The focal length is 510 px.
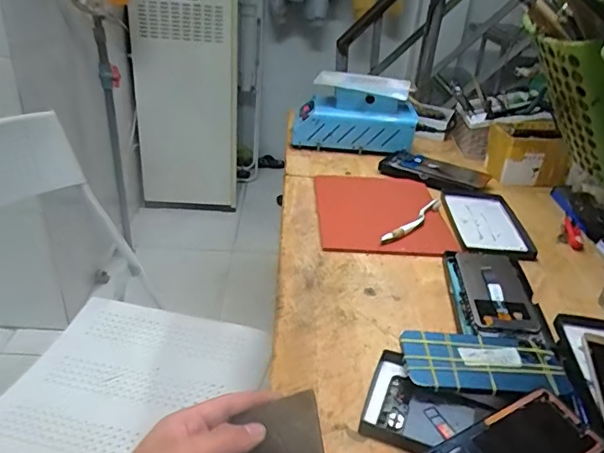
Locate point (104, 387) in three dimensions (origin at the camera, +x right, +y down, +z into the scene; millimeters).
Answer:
(-322, 262, 838)

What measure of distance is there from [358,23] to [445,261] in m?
0.93

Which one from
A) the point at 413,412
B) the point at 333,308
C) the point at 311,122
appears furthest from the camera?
the point at 311,122

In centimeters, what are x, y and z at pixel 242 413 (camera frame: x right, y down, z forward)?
(-4.4, 13.9, 38.2)

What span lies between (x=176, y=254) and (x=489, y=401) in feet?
5.21

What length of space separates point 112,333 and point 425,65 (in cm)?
81.1

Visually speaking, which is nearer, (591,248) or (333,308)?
(333,308)

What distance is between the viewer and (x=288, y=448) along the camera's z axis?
0.35 metres

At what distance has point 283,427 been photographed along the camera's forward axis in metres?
0.36

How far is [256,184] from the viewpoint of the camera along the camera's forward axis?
2102 millimetres

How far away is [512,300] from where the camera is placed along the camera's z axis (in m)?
0.60

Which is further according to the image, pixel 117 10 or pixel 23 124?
pixel 117 10

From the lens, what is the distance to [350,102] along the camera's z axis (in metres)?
0.93

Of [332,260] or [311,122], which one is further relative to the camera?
[311,122]

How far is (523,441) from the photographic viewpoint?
43.3cm

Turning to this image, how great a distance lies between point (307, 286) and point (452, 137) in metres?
0.59

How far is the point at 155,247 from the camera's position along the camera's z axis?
75.18 inches

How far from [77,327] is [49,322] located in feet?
2.67

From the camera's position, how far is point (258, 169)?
225.2 centimetres

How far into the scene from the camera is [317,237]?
718 mm

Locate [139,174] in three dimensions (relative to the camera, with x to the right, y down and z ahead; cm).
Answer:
(-57.8, -18.7, 183.2)

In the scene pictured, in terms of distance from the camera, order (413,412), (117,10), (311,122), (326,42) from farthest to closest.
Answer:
(326,42), (117,10), (311,122), (413,412)

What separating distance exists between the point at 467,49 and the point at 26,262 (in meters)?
1.53
